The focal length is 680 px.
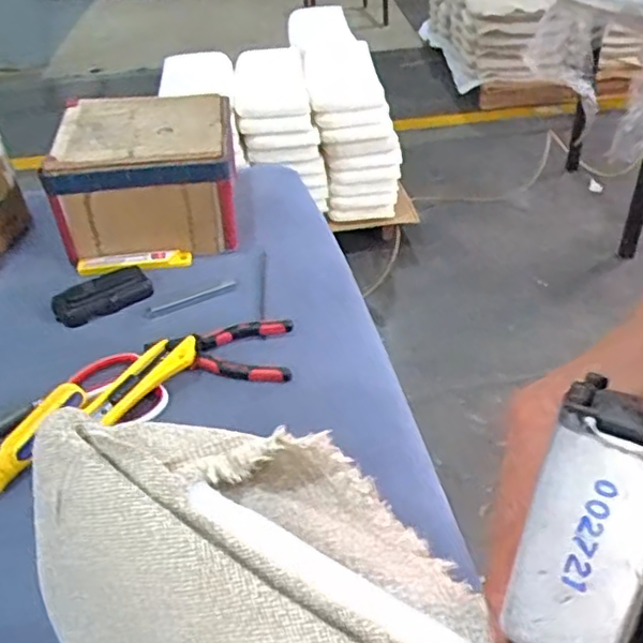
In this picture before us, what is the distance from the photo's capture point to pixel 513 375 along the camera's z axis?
76.16 inches

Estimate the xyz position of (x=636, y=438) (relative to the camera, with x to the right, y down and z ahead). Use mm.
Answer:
(96, 36, 207)

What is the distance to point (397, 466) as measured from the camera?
2.151ft

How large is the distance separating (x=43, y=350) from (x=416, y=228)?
5.830ft

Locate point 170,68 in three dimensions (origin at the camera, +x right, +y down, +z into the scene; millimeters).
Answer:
(-470, -792, 2115)

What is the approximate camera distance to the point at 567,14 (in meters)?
2.028

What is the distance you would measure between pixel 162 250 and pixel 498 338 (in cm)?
134.3

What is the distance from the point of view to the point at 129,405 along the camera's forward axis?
632mm

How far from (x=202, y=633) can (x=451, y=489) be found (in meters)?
1.293

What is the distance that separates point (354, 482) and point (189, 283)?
0.506 m

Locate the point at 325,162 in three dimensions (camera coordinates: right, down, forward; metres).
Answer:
(0.011, -0.482, 2.052)

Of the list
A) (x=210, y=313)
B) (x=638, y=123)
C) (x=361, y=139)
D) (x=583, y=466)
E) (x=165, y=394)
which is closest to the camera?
(x=583, y=466)

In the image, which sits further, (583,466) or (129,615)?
(129,615)

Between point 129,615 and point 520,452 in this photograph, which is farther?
point 129,615

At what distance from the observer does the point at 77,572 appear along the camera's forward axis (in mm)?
365

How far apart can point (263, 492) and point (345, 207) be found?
6.108 feet

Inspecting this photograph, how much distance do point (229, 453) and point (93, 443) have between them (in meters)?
0.075

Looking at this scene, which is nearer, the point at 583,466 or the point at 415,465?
the point at 583,466

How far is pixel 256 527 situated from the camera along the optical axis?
0.317m

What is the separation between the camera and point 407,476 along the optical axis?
2.134ft

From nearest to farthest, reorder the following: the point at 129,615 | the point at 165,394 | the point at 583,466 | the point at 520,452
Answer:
the point at 583,466, the point at 520,452, the point at 129,615, the point at 165,394

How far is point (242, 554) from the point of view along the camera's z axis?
308 mm

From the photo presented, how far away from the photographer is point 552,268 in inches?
86.18
